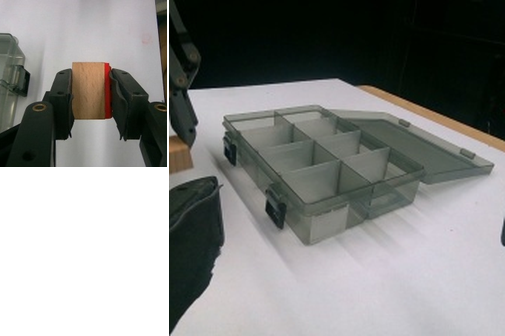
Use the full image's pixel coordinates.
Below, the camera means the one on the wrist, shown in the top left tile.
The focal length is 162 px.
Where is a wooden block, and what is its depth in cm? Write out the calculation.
Pixel: (89, 90)
Edges: (91, 62), (91, 119)
Size in the image = 119 - 62 = 57 px
True size ~ 3.1 cm
Depth = focal length * true size / size in the image = 162 * 3.1 / 57 = 8.8 cm
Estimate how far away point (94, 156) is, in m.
0.16
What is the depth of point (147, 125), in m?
0.08
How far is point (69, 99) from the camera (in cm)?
7.8
